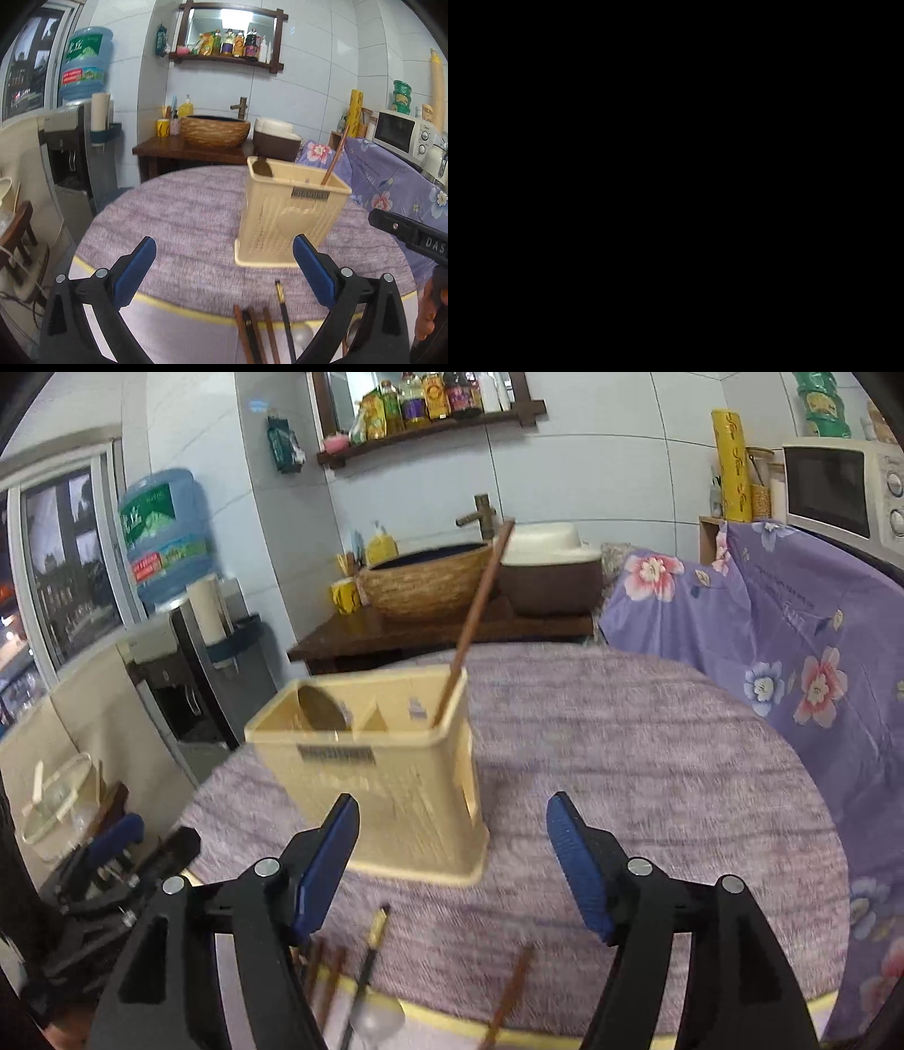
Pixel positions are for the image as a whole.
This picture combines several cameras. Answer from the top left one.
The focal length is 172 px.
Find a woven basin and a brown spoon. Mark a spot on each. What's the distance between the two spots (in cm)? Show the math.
Woven basin: pixel (215, 134), depth ≈ 75.8 cm
Brown spoon: pixel (263, 167), depth ≈ 23.5 cm
Offset in the image plane ≈ 23.4 cm
Depth offset = 75.8 - 23.5 = 52.3 cm
Straight-line distance = √(offset in the image plane² + depth offset²) = √(23.4² + 52.3²) = 57.3 cm
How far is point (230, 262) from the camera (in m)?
0.26
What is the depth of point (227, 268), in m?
0.24
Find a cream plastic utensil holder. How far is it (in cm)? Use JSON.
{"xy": [283, 215], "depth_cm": 20.0}
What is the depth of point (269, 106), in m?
1.07
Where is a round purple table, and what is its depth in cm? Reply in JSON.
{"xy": [174, 213], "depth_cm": 35.1}
